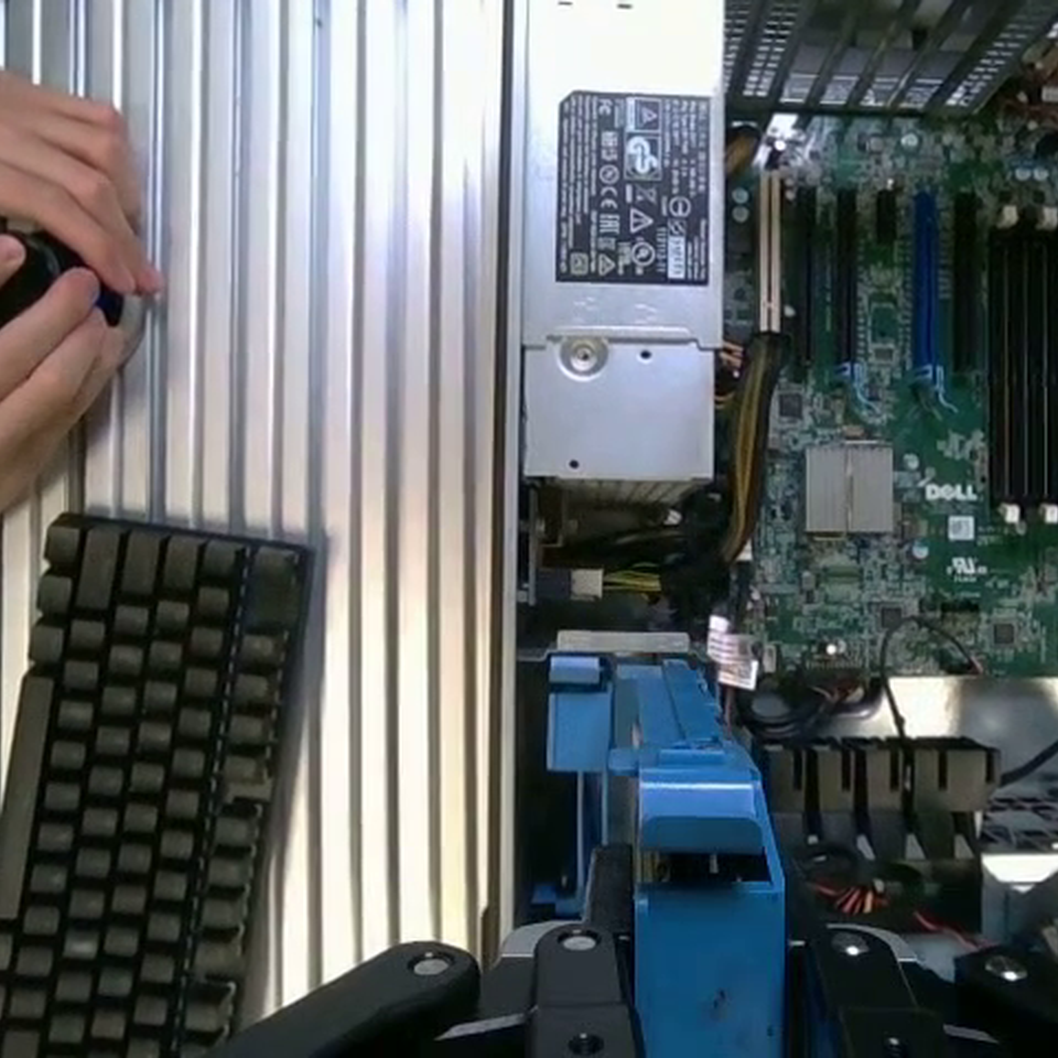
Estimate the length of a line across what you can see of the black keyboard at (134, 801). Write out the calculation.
Physical size ≈ 12.0 cm
Endpoints: (6, 780), (267, 824)
Size in pixels = √((267 - 6)² + (824 - 780)²) = 265 px
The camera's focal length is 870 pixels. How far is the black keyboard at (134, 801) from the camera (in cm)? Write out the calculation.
Distance from the camera = focal length × physical size / size in pixels = 870 × 12.0 / 265 = 39.4 cm
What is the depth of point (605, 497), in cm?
34.6
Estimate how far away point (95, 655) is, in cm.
40.4
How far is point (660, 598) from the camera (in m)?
0.368
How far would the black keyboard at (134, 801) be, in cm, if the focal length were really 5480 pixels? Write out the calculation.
Distance from the camera = focal length × physical size / size in pixels = 5480 × 12.0 / 265 = 248.2 cm
